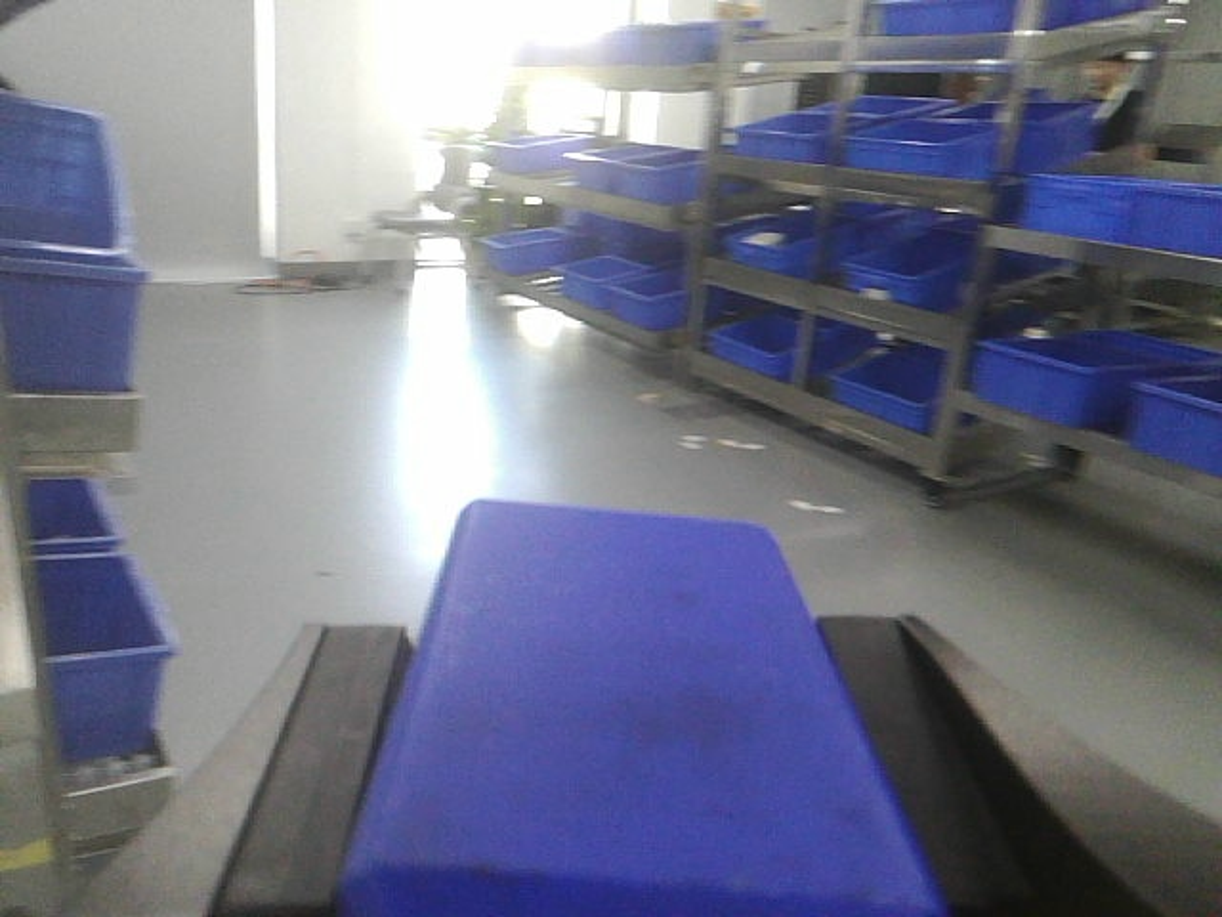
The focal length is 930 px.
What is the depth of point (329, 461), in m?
2.998
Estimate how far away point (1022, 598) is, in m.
2.368
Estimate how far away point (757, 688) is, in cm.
9.2
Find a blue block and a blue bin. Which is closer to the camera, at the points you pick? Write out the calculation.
Blue block: pixel (625, 734), depth ≈ 8.4 cm
Blue bin: pixel (111, 640), depth ≈ 152.9 cm
Comparison: 8.4 < 152.9
Answer: blue block
